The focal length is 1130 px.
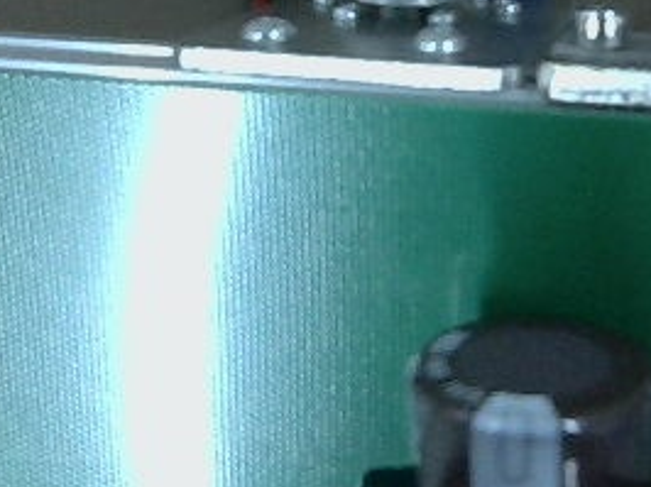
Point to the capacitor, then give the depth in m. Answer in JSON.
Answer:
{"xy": [532, 473], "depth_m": 0.127}

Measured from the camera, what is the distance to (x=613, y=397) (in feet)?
0.42

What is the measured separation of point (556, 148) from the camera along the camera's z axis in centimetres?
14.5

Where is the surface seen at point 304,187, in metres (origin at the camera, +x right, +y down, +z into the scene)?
(-0.003, -0.008, 0.157)

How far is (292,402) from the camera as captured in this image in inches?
6.65

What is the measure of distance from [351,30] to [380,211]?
1.13 inches

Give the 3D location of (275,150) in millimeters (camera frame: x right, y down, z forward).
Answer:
(-7, -13, 156)

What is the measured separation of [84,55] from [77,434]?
5.8 cm

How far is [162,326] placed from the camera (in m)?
0.17

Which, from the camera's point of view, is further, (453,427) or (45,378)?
(45,378)

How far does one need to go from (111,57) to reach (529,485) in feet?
0.27

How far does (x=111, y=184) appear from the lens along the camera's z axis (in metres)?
0.17

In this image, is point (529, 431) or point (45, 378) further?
point (45, 378)

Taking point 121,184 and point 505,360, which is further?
point 121,184

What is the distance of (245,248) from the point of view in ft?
0.53

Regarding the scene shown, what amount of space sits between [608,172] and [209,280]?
2.33 inches

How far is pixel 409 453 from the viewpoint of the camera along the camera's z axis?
16.6cm

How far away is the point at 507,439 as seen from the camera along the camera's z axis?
0.13 m
